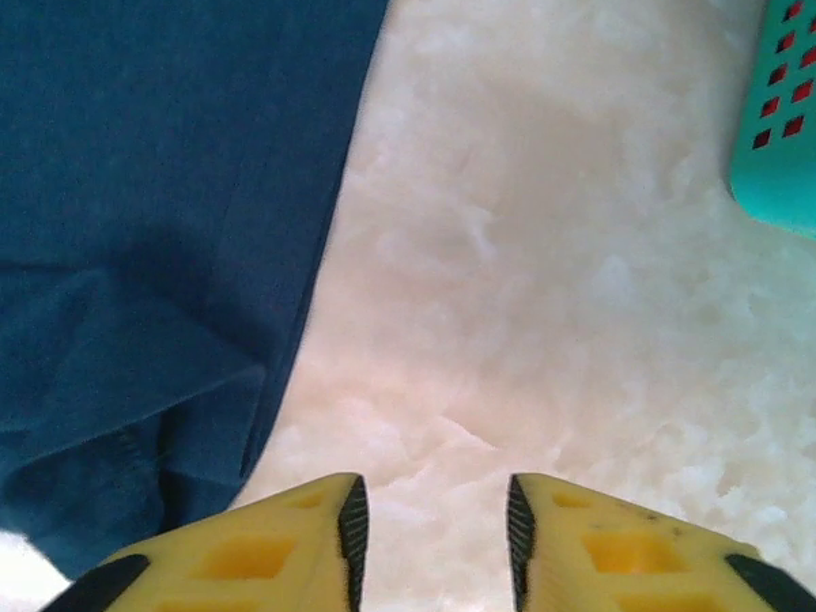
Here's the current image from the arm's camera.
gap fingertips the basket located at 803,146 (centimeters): 14.2
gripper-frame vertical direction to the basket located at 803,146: up
